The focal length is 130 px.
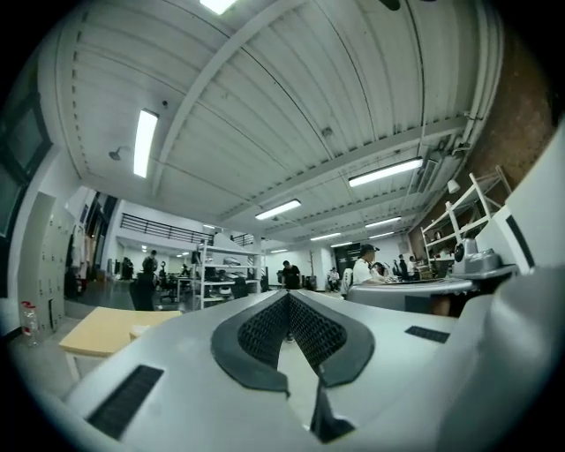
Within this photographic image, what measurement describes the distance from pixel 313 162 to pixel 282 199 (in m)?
1.22

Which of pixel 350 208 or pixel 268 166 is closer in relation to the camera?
pixel 268 166

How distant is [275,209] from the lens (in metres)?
2.74

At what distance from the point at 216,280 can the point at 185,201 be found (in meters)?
2.05

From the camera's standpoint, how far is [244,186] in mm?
2503

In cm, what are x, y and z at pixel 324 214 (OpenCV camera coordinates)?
(113.5, -35.0, 387.8)

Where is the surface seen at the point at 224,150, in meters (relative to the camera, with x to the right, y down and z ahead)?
(-0.869, -1.070, 1.658)

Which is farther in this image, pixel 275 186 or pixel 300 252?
pixel 300 252

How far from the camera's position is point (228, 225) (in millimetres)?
3983

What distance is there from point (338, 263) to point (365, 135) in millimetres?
5430

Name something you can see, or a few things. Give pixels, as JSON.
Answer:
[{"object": "box", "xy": [138, 331]}, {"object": "table", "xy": [93, 333]}]

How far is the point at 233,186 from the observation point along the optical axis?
2.47m

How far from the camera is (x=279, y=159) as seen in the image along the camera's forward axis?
1922 millimetres

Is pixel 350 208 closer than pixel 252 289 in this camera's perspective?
Yes

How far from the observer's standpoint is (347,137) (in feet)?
5.07

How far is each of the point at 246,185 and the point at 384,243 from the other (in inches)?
237.44

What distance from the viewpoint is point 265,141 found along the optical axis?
160.3 centimetres

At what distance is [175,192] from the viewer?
2380 mm
